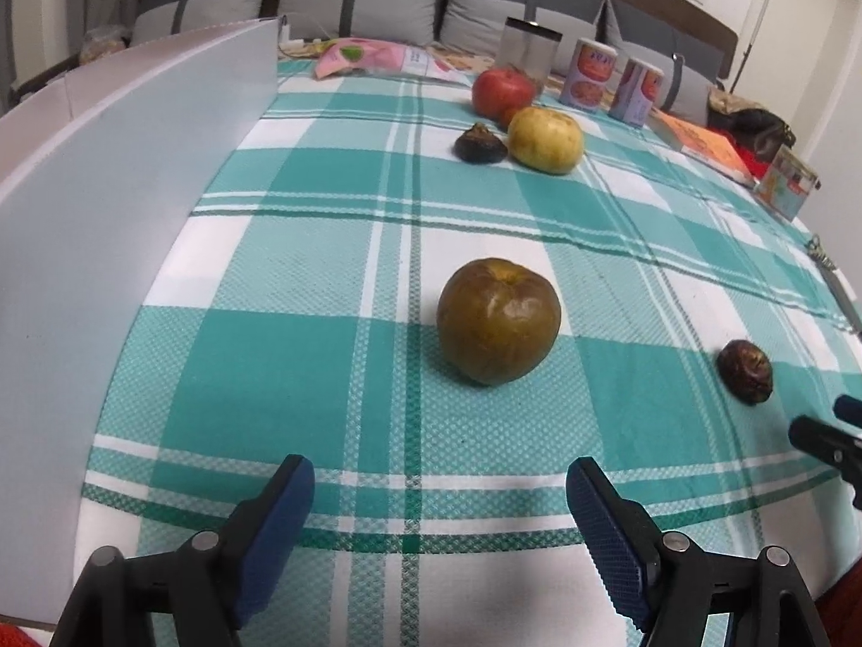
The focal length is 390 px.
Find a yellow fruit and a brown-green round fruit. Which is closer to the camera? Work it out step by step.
Yellow fruit: pixel (546, 139), depth ≈ 26.5 cm
Brown-green round fruit: pixel (500, 313), depth ≈ 13.1 cm
Compare the depths: 13.1 < 26.5
Closer to the camera: brown-green round fruit
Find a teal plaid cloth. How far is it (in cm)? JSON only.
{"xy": [441, 608], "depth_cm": 10.7}
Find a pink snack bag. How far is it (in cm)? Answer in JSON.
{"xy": [353, 53], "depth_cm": 38.5}
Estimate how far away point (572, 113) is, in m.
0.459
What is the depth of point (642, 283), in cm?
22.7
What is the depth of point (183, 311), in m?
0.158
